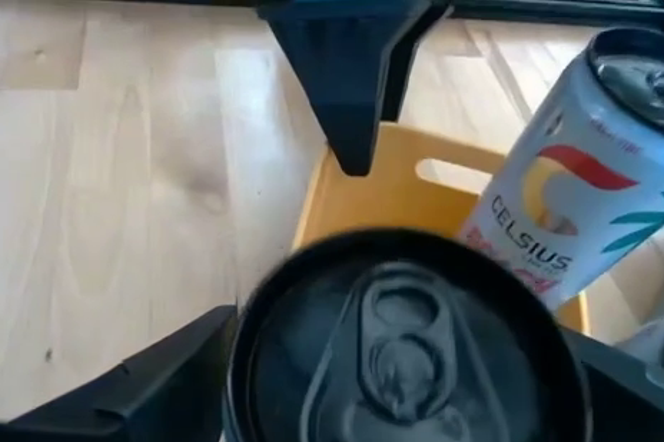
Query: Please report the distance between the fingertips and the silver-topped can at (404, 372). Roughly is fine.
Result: 3 centimeters
